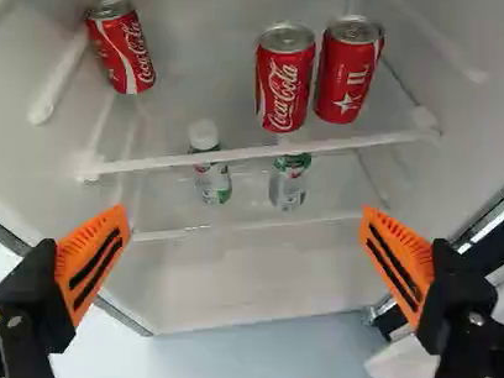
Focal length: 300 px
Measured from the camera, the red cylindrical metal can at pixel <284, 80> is 28.1 cm away.
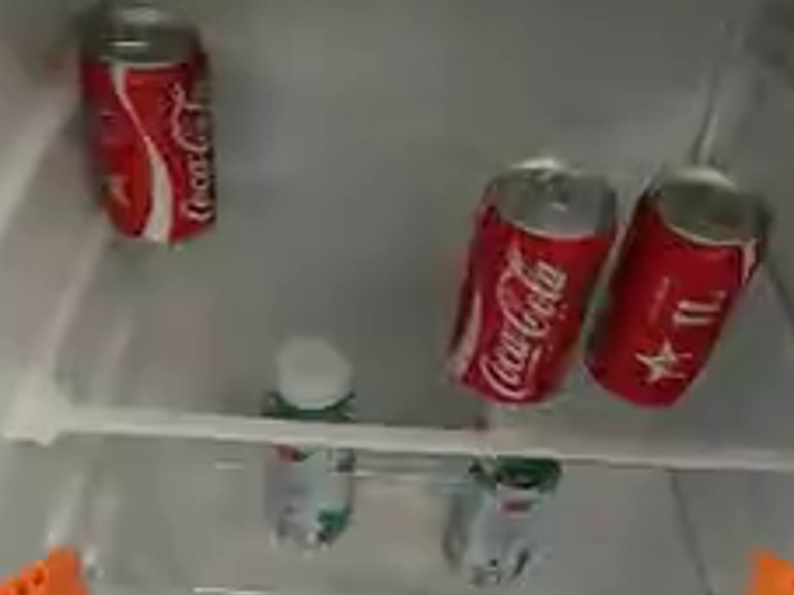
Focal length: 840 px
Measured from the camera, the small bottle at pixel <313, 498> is 50.9 cm away.
